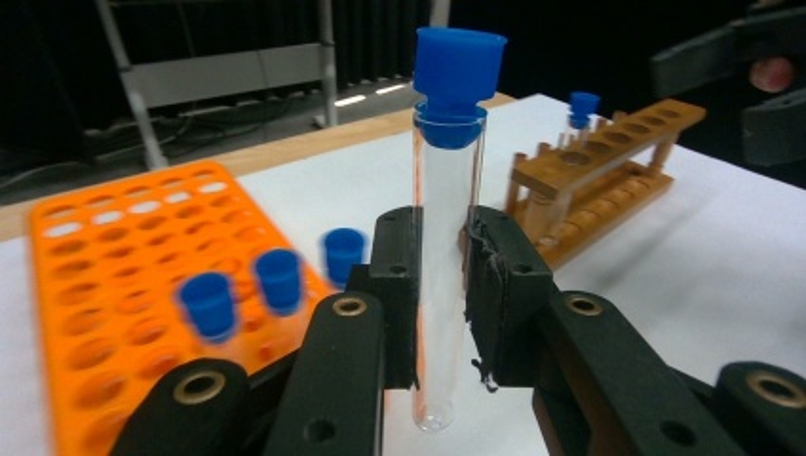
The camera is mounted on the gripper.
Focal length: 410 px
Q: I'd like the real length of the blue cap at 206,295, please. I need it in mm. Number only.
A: 21
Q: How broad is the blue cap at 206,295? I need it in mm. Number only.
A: 13
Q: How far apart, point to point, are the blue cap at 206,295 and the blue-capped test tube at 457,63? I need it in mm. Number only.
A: 103
